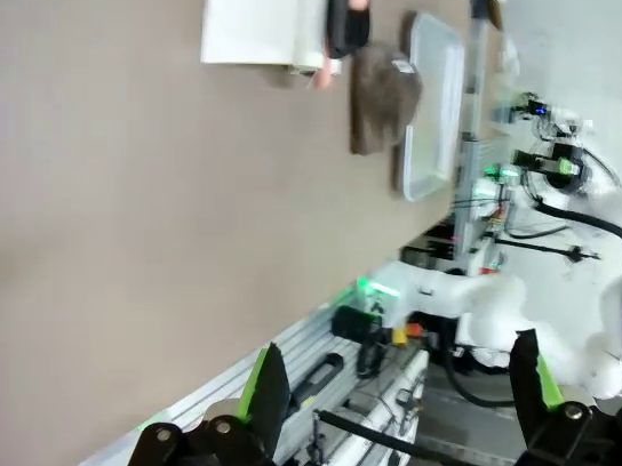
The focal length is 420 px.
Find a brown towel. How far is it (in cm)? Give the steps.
Location: (388, 82)
Opposite edges: (385, 150), (387, 45)
Span in the image = √((387 − 385)² + (150 − 45)²) = 105 px
True span ≈ 16.7 cm
Distance = focal length × true span / span in the image = 420 × 16.7 / 105 = 66.8 cm
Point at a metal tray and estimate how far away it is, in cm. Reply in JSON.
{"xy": [436, 45], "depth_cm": 82.6}
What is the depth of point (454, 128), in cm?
97.5
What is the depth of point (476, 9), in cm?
314.4
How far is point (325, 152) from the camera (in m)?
0.549
